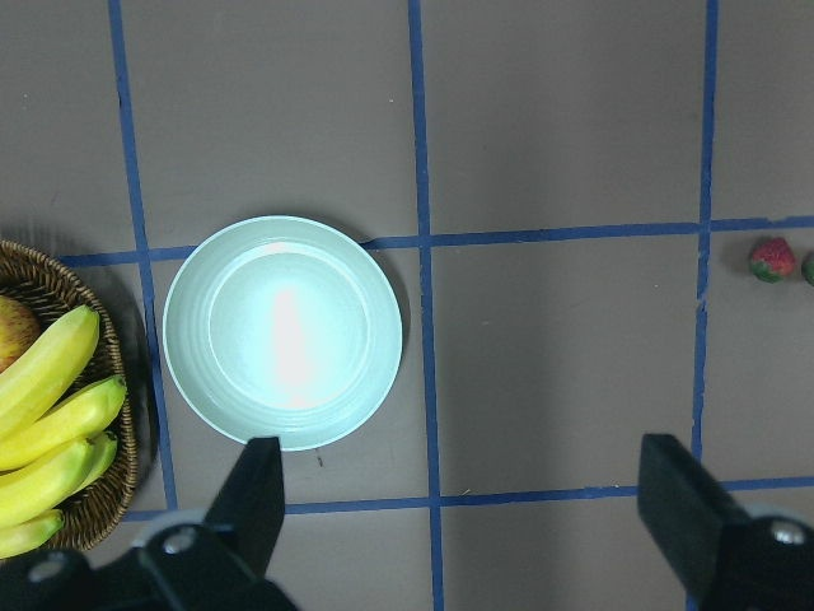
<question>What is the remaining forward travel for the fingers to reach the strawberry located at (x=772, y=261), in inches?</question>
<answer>13.4in</answer>
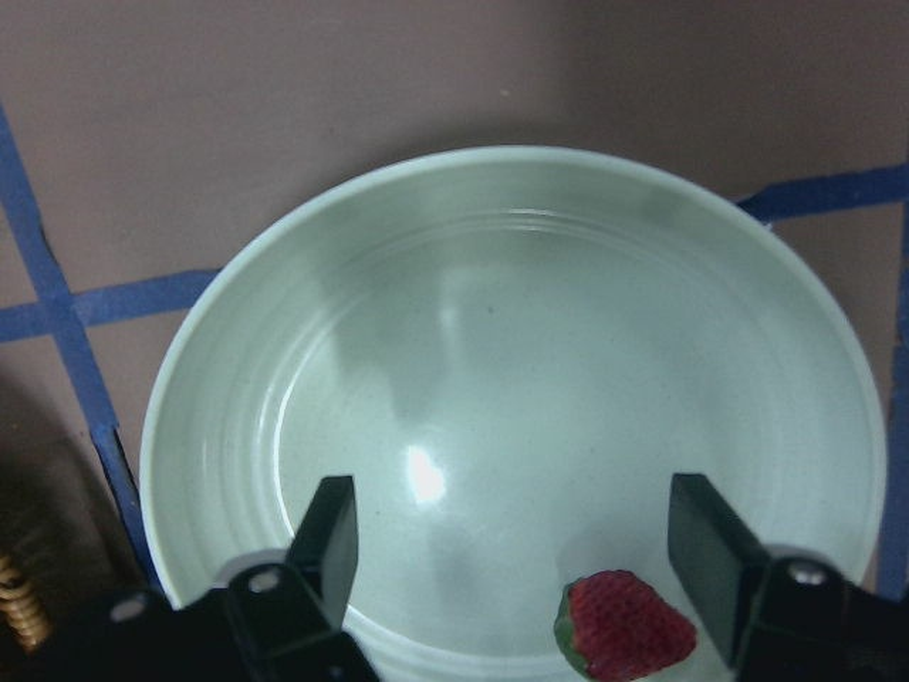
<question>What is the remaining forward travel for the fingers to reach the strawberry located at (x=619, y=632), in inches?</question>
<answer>0.9in</answer>
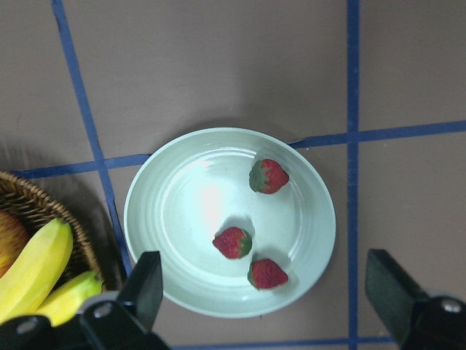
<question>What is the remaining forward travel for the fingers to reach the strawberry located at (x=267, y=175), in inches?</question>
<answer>5.2in</answer>
